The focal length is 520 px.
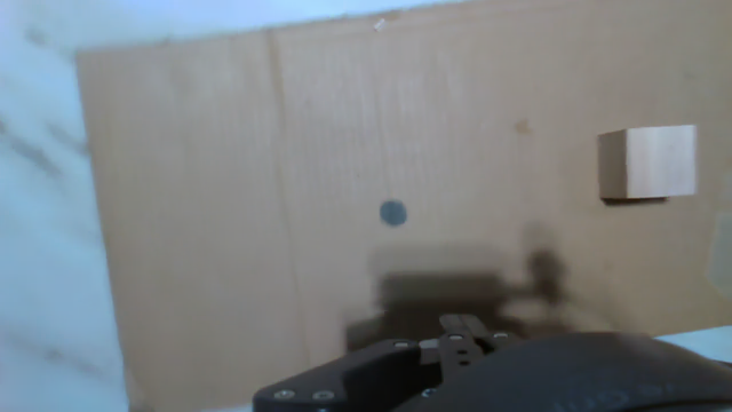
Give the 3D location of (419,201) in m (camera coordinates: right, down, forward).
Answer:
(0.037, -0.005, 0.418)

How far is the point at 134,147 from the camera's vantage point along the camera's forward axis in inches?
16.01

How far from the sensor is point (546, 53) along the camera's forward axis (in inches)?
16.29

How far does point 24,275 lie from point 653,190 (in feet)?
1.59

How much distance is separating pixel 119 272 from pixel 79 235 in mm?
44

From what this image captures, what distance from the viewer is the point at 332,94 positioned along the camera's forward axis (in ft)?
1.35

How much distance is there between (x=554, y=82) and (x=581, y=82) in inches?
0.86

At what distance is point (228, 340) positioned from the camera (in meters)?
0.42

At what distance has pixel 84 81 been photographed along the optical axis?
1.326 ft

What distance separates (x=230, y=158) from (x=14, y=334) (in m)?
0.23

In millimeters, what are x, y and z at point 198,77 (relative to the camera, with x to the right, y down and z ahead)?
(-137, -103, 406)

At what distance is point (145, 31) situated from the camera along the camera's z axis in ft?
1.33

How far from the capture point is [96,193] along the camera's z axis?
1.342 ft

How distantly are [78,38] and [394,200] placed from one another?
0.907 ft

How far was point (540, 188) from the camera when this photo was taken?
419 mm

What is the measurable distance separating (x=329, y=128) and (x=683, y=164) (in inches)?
10.24

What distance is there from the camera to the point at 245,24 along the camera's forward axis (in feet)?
1.34

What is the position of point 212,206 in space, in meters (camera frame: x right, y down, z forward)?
(-0.128, -0.001, 0.411)
